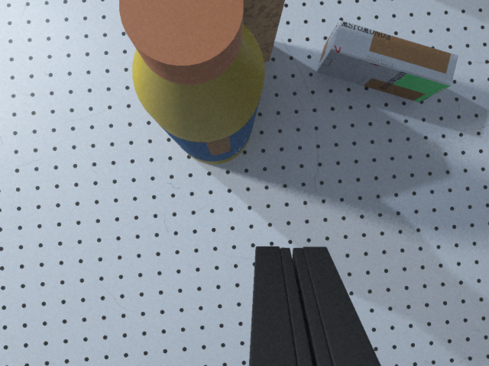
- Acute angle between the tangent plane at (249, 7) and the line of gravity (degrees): 0
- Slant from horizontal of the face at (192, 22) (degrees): 0
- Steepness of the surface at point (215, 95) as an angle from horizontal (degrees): 67
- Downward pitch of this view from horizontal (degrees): 86
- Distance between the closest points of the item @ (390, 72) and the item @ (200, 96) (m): 0.05
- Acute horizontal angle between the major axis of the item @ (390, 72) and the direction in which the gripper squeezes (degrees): 16
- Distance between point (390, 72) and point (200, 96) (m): 0.14
